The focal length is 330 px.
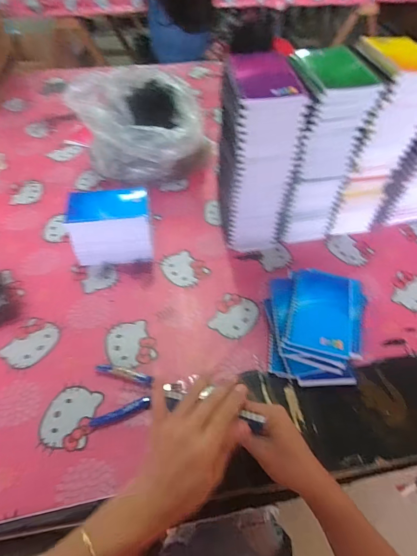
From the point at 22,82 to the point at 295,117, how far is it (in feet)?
3.269

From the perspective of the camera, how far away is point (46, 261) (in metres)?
0.623

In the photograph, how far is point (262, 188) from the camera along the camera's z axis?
539 millimetres

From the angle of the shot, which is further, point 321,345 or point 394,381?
point 394,381

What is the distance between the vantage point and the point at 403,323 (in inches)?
21.55

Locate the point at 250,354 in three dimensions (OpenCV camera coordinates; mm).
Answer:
(64, 116, 510)

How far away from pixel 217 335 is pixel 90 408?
0.210 metres

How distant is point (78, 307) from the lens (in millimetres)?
559

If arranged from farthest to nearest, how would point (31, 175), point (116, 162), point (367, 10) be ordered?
point (367, 10), point (31, 175), point (116, 162)

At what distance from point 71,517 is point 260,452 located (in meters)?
0.235

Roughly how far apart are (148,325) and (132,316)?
0.033m

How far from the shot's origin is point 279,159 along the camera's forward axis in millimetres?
499

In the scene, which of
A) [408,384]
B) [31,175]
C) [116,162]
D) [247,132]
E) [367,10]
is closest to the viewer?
[247,132]

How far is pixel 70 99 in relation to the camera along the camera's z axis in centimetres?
70.8

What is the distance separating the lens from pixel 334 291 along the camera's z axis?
1.634 feet

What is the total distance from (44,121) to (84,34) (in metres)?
1.587

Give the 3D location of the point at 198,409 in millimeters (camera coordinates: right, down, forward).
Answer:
(-10, 141, 359)

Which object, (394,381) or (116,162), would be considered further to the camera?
(116,162)

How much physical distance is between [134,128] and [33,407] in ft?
1.640

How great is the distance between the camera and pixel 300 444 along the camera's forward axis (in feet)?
1.217

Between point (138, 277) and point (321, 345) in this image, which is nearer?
point (321, 345)

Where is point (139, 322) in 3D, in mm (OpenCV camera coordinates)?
(-111, 72, 541)

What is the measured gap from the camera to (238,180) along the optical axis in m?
0.514
